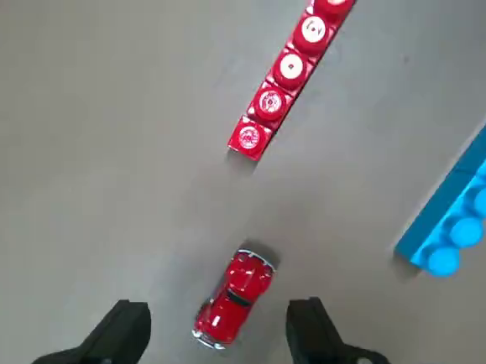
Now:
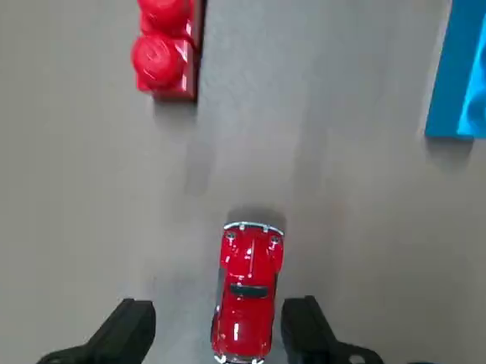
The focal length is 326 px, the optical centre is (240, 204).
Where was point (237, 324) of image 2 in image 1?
[219, 316]
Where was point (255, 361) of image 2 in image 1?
[218, 345]
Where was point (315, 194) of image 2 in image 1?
[307, 254]
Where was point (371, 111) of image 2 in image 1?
[367, 219]
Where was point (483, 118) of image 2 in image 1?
[427, 260]
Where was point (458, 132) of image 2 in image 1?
[412, 261]
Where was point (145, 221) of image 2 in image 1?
[187, 221]
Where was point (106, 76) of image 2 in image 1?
[207, 118]
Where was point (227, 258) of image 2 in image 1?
[232, 271]
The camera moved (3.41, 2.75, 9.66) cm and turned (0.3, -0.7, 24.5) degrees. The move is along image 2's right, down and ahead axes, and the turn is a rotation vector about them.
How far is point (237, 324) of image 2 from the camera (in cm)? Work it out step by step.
Same point in image 1: (219, 316)
Lens distortion: small
Without the rotation = (219, 316) rotated by (-0.3, 0.7, -24.5) degrees = (272, 316)
Shift in x = 272 - 237 = 35 px
Pixels from centre = 272 - 240 = 32 px
Depth = (focal length * move right - pixels from centre * move ahead) / shift = (326 * 3.41 - 32 * 9.66) / 35 = (1111.66 - 309.12) / 35 = 802.54 / 35 = 22.9 cm
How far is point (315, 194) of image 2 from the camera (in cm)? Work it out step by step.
Same point in image 1: (307, 254)
Lens distortion: small
Without the rotation = (307, 254) rotated by (-0.3, 0.7, -24.5) degrees = (326, 223)
Shift in y = 223 - 194 = 29 px
Pixels from centre = 223 - 204 = 19 px
Depth = (focal length * move down - pixels from centre * move ahead) / shift = (326 * 2.75 - 19 * 9.66) / 29 = (896.5 - 183.54) / 29 = 712.96 / 29 = 24.6 cm
